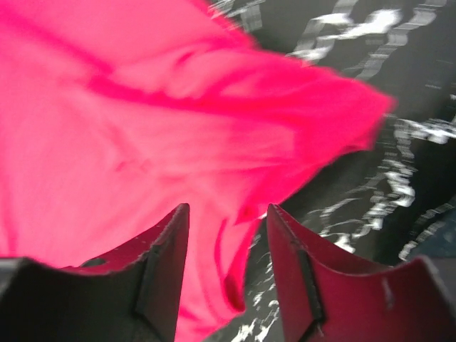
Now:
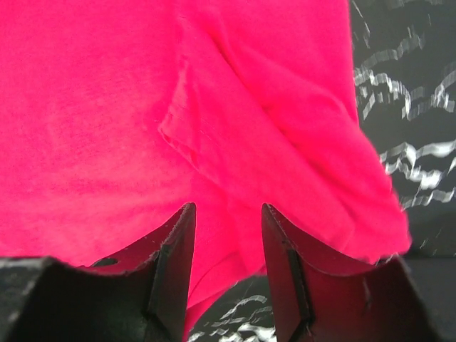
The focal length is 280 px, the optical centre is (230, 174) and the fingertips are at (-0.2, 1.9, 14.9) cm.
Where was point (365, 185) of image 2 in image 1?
[280, 86]
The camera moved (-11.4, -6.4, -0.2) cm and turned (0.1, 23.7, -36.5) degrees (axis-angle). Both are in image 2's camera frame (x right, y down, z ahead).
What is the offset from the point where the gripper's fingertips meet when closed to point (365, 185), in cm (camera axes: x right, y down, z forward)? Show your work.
Match in image 1: (280, 86)
Lens distortion: small
With the camera's turn undone = (280, 86) rotated by (-0.1, -23.7, 36.5) degrees = (212, 99)
Disparity in x = 212 − 365 = -153 px
Pixels from centre = 212 − 230 = -18 px
Depth = (focal length × move right − pixels from centre × move ahead) ÷ disparity = (280 × (-11.4) − (-18) × (-0.2)) ÷ (-153) = (-3192 − 3.6) ÷ (-153) = -3195.6 ÷ (-153) = 20.9 cm
Right of the camera = (x − centre x) × depth ÷ focal length = (365 − 230) × 20.9 ÷ 280 = 10.1 cm
Down from the camera = (y − centre y) × depth ÷ focal length = (185 − 174) × 20.9 ÷ 280 = 0.8 cm
Offset = (right, down, depth) − fingertips = (10.1, 0.8, 20.9) − (-0.2, 1.9, 14.9) = (10.3, -1.1, 6.0) cm
Between the fingers? no
